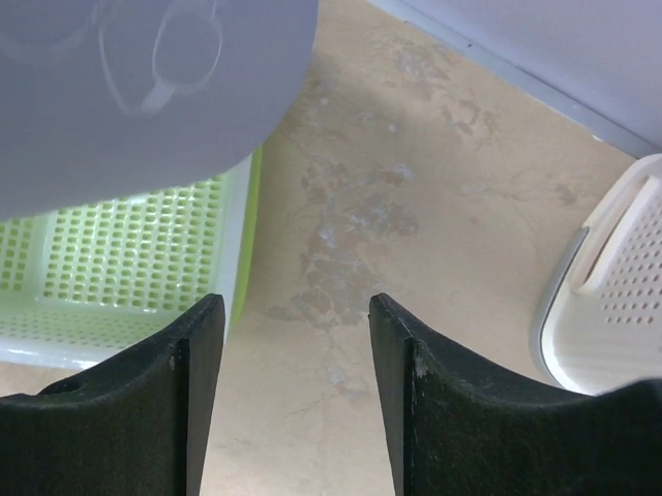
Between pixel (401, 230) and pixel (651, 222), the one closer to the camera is pixel (651, 222).
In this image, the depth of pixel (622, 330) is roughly 33 cm.
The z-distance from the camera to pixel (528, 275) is 44 cm.
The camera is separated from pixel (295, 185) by 46 cm.
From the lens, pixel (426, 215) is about 45 cm away.
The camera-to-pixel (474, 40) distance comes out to 48 cm.
